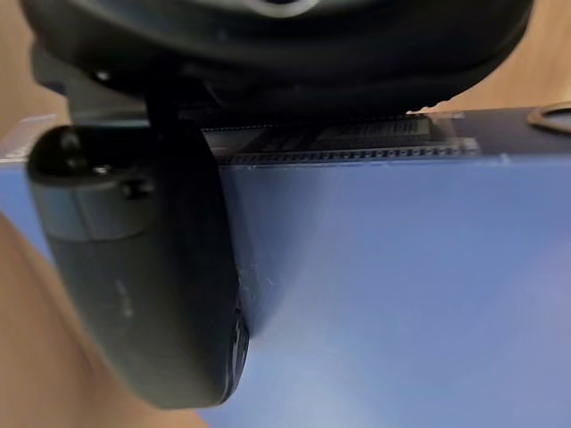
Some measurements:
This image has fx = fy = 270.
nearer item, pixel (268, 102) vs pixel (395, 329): pixel (268, 102)
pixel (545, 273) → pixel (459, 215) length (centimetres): 3
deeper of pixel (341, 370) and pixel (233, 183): pixel (341, 370)
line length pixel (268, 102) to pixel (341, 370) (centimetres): 10
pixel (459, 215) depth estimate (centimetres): 6
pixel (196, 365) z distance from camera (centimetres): 7
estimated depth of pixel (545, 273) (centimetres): 7
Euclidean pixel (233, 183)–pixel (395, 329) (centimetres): 7
